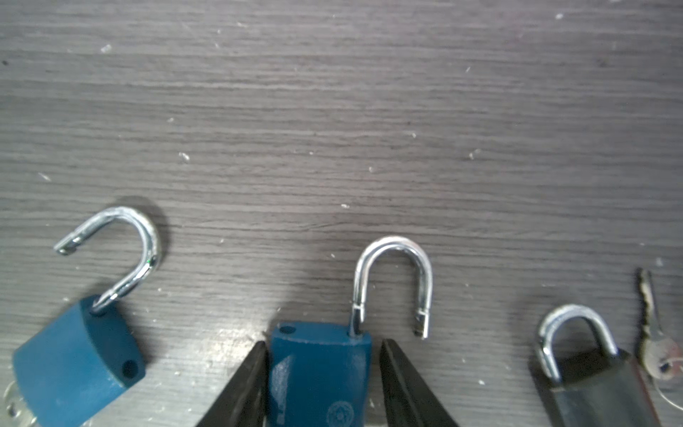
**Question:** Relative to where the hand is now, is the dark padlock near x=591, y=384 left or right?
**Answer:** right

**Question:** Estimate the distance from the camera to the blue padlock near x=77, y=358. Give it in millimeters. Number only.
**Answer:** 87

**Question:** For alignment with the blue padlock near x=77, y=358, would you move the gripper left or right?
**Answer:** left

